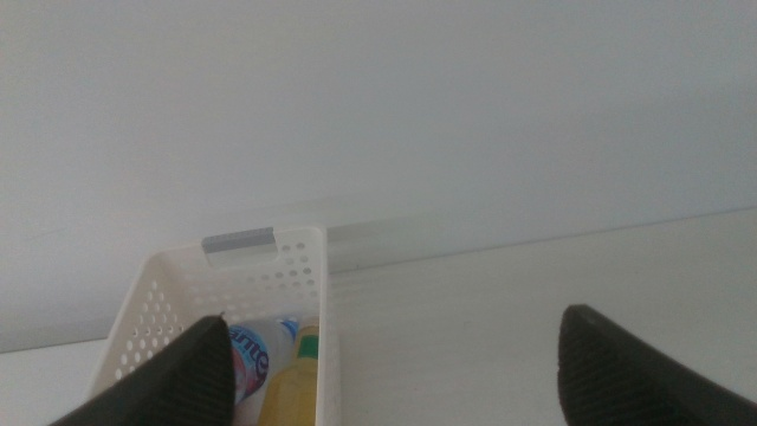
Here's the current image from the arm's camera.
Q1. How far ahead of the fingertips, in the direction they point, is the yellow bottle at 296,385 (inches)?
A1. Roughly 12.7 inches

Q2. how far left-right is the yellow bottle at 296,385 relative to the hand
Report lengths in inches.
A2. 3.2 inches left

